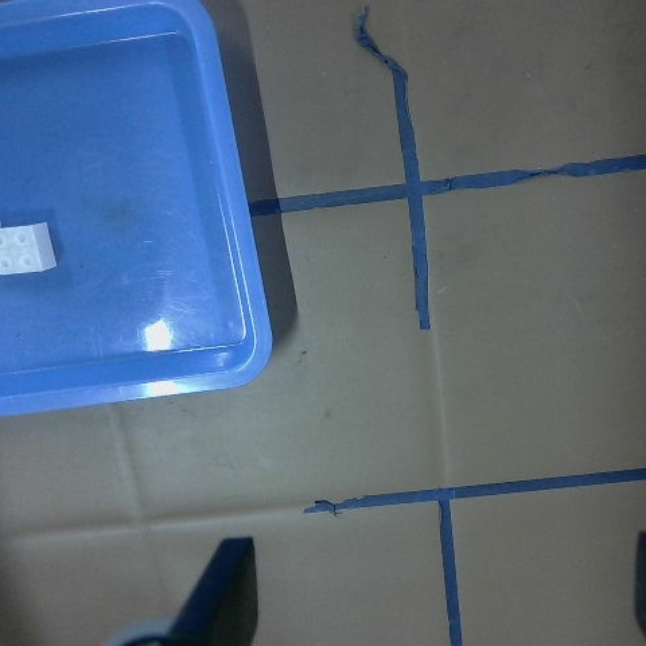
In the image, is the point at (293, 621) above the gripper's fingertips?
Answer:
no
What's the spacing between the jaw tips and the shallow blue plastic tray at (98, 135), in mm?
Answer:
391 mm
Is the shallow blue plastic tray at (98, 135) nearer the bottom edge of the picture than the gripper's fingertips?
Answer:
no
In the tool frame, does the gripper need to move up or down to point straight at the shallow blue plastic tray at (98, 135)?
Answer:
up
